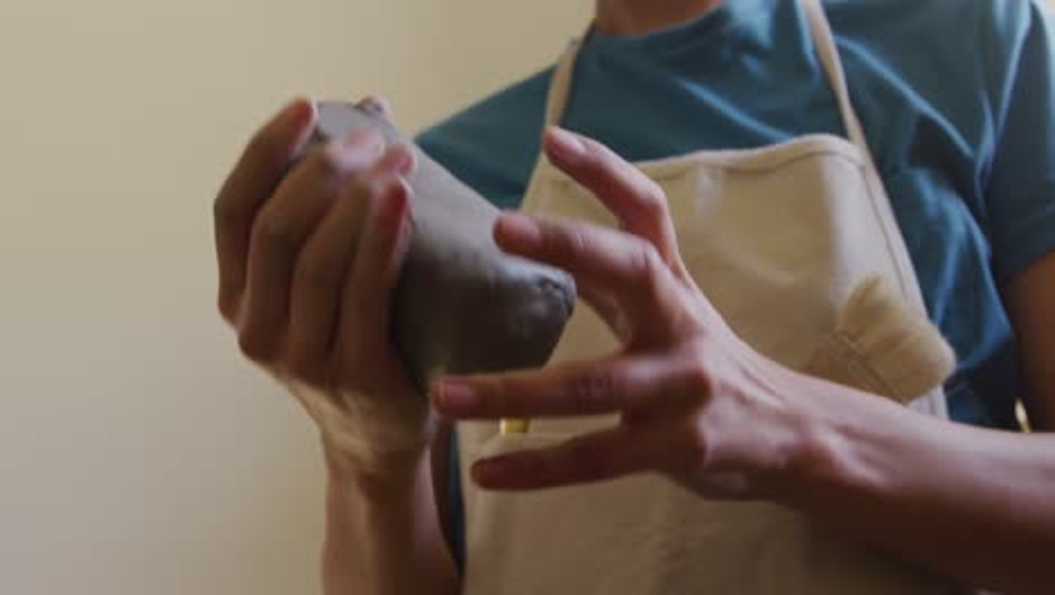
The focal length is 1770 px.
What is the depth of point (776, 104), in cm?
112.7
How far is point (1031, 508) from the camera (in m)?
0.883
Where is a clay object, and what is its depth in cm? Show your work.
Location: (460, 276)
Endpoints: (348, 104), (521, 368)
Size in the image = sqrt((521 - 348)^2 + (368 - 104)^2) = 316 px
True size ≈ 14.0 cm
Depth = focal length * true size / size in the image = 1770 * 14.0 / 316 = 78.4 cm
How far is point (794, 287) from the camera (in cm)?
103.1
